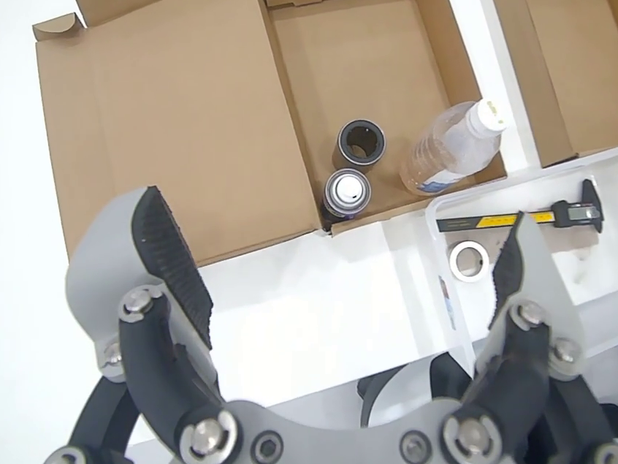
true width of the small can @ (347, 191) (cm)	4.4
depth to the small can @ (347, 191) (cm)	32.4
Euclidean the plastic bottle @ (461, 143)–the small can @ (347, 191) (cm)	10.9
depth to the plastic bottle (cm)	29.7
